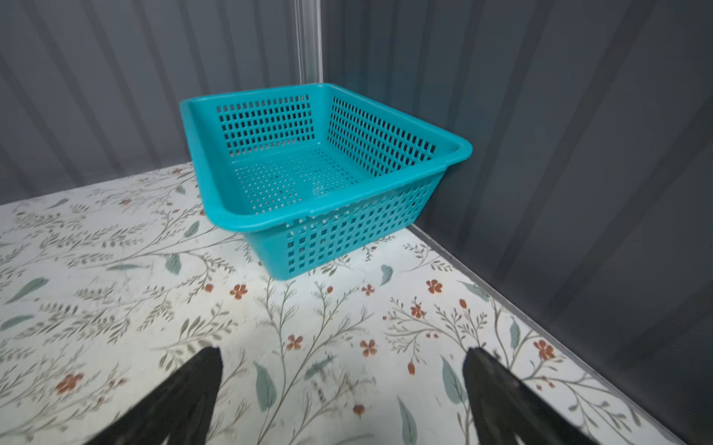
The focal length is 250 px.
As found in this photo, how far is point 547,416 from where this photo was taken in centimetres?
6.1

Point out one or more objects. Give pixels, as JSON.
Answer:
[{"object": "teal basket", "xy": [320, 216]}]

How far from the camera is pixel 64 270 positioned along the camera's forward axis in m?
0.267

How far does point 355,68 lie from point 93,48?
14.89 inches

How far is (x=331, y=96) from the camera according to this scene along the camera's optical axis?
465mm

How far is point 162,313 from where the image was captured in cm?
23.2

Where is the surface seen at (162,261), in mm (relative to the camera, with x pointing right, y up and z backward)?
(-202, -47, -278)

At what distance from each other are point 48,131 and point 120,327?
35.4 centimetres

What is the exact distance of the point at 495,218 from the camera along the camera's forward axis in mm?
276

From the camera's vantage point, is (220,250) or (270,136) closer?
(220,250)

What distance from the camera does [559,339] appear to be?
24.8 centimetres

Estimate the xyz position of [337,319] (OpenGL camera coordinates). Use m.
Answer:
(-0.006, -0.088, -0.228)

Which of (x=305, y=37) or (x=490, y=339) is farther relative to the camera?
(x=305, y=37)

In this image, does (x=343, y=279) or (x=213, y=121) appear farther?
(x=213, y=121)

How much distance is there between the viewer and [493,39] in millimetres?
228

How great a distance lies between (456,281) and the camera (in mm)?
260

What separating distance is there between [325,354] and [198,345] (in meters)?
0.107

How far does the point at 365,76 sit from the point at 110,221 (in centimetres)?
40.8
